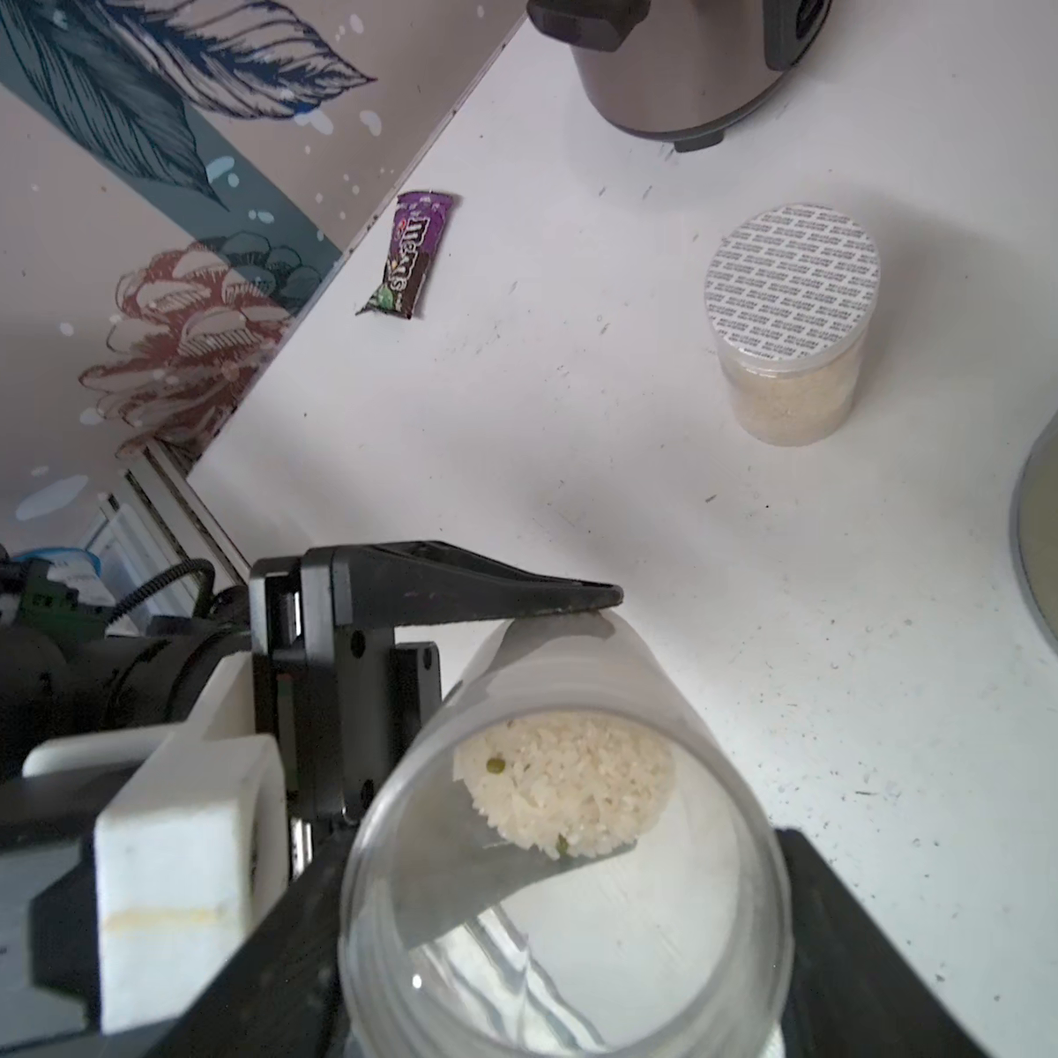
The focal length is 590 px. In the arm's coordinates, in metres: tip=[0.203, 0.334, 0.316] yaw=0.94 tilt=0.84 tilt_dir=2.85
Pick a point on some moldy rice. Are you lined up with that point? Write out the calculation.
Moldy rice: pixel (567, 779)
Spot straight below the gripper: (741, 763)
Gap right in the image: about -0.023 m
Gap up in the image: about 0.007 m, after correcting for the viewing angle (in raw pixels, the point is below the landing spot)
Image right, in the arm's axes = (cos(yaw), sin(yaw)) = (cos(0.94), sin(0.94)) = (0.590, 0.808)
Image up, in the arm's axes = (-sin(yaw), cos(yaw)) = (-0.808, 0.590)
Move = gap right * image right + gap up * image up = -0.023 * (0.590, 0.808) + 0.007 * (-0.808, 0.590) = (-0.019, -0.014) m
New position = tip + move = (0.203, 0.334) + (-0.019, -0.014) = (0.184, 0.320) m
Length of the move = sqrt((-0.019)^2 + (-0.014)^2) = 0.024 m
Lined up (within 0.02 m)? 0.024 >= 0.02, so no
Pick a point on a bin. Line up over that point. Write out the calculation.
Bin: pixel (1053, 568)
Spot straight below the gripper: (741, 763)
Gap right in the image: about 0.160 m
Gap up in the image: about 0.090 m
Image right, in the arm's axes = (cos(yaw), sin(yaw)) = (cos(0.94), sin(0.94)) = (0.590, 0.808)
Image up, in the arm's axes = (-sin(yaw), cos(yaw)) = (-0.808, 0.590)
Move = gap right * image right + gap up * image up = 0.160 * (0.590, 0.808) + 0.090 * (-0.808, 0.590) = (0.022, 0.182) m
New position = tip + move = (0.203, 0.334) + (0.022, 0.182) = (0.225, 0.516) m
Length of the move = sqrt(0.022^2 + 0.182^2) = 0.183 m
Lined up to begin with (within 0.02 m)? 0.183 >= 0.02, so no
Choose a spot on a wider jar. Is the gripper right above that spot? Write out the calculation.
Wider jar: pixel (792, 384)
Spot straight below the gripper: (741, 763)
Gap right in the image: about 0.050 m
Gap up in the image: about 0.183 m
Image right, in the arm's axes = (cos(yaw), sin(yaw)) = (cos(0.94), sin(0.94)) = (0.590, 0.808)
Image up, in the arm's axes = (-sin(yaw), cos(yaw)) = (-0.808, 0.590)
Move = gap right * image right + gap up * image up = 0.050 * (0.590, 0.808) + 0.183 * (-0.808, 0.590) = (-0.118, 0.148) m
New position = tip + move = (0.203, 0.334) + (-0.118, 0.148) = (0.085, 0.482) m
Length of the move = sqrt((-0.118)^2 + 0.148^2) = 0.189 m
Lined up (within 0.02 m)? 0.189 >= 0.02, so no
